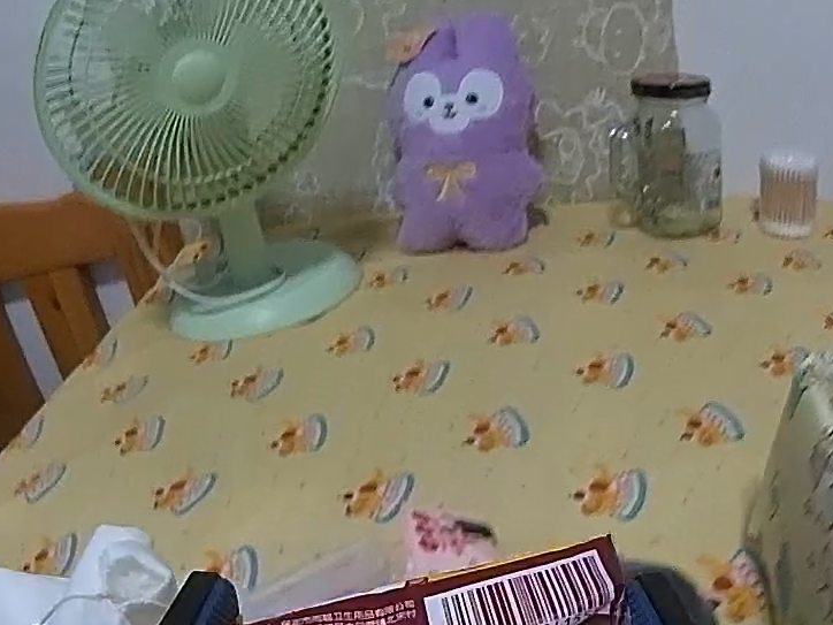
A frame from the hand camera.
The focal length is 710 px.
Question: Dragging both straight at the camera, does the green desk fan reach it after the purple plush toy?
Answer: no

Question: Scanning the image from left to right, is the green desk fan passed before the purple plush toy?
Answer: yes

Question: Does the green desk fan fail to be farther from the lens than the purple plush toy?
Answer: yes

Question: If the camera were centred on the purple plush toy and should pan to centre the green desk fan, which pan direction would be an error, left or right?
Answer: right

